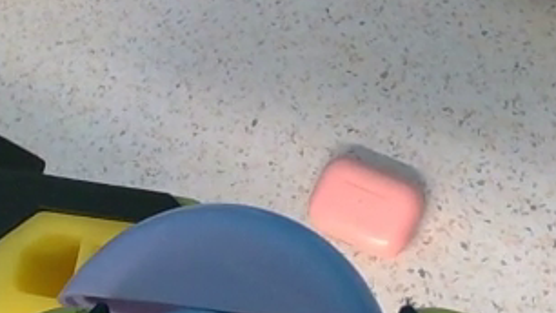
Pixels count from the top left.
In terms of width, is the small pink case seen at (366, 208) smaller than 9 cm? Answer yes or no.
yes

Which way, right or left, should the small pink case seen at (366, 208) be shifted to be centred horizontally in the image?
left

